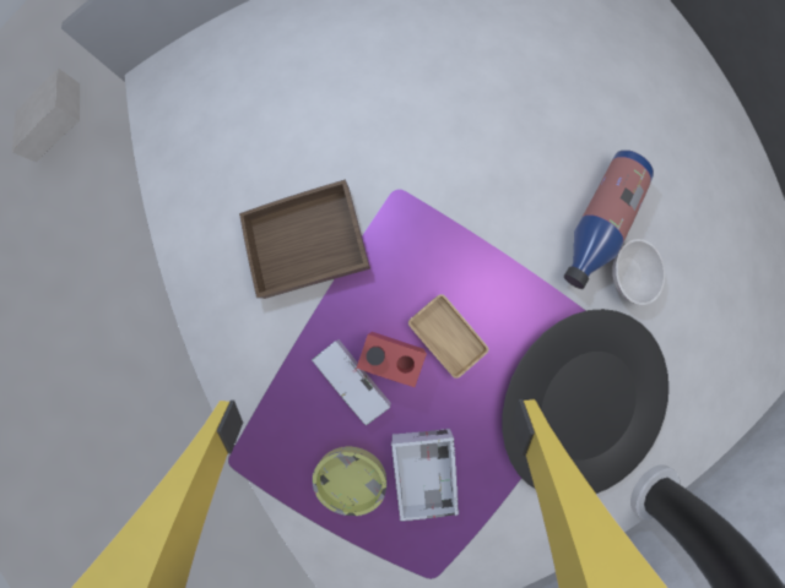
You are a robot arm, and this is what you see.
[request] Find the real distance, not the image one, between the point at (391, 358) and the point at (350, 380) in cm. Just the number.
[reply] 6.6
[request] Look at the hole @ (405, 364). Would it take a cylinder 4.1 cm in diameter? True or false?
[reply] false
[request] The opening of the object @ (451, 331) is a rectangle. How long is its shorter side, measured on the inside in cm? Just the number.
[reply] 4.9
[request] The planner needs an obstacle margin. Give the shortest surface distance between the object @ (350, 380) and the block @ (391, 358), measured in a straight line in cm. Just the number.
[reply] 0.5
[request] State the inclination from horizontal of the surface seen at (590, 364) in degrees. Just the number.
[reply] 0
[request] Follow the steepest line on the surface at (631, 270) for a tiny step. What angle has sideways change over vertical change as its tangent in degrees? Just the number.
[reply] 90
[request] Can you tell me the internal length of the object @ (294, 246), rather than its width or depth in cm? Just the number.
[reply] 12.8
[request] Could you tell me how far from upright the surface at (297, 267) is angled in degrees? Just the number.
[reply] 90
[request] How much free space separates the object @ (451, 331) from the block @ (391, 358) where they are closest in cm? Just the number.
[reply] 0.5
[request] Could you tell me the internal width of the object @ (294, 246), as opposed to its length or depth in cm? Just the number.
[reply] 9.8
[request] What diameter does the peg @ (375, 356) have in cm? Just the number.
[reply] 1.9
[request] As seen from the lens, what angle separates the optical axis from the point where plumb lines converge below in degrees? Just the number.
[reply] 3
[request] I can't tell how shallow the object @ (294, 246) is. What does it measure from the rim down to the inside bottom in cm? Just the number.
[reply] 2.6
